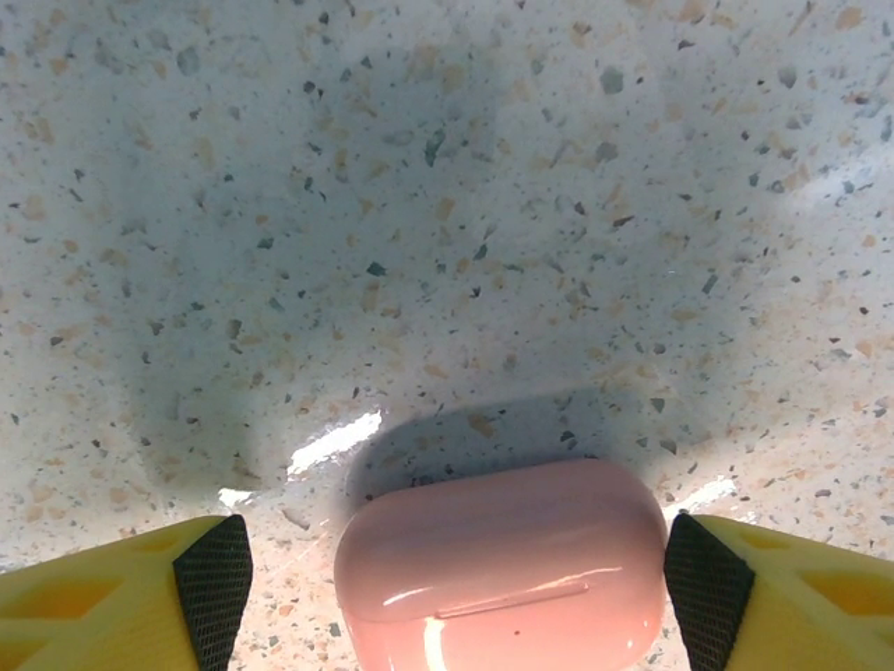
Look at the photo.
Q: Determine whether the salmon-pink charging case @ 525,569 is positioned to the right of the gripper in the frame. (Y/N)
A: Y.
